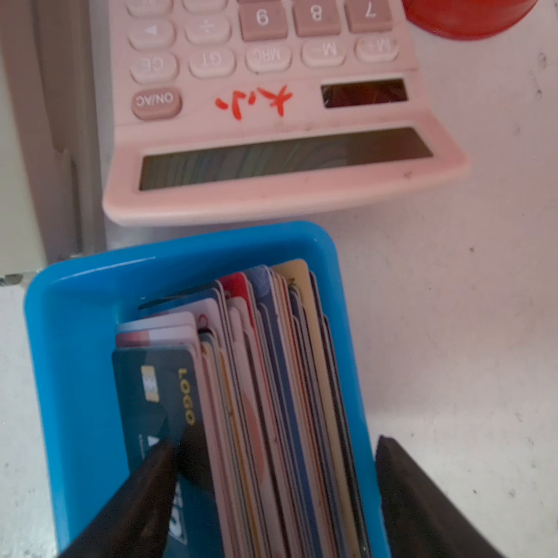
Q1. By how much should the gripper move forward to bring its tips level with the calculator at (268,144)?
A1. Moving straight along its axis, the tool tip reaches the level of the calculator at (268,144) after 0.053 m.

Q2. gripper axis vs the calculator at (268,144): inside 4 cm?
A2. no

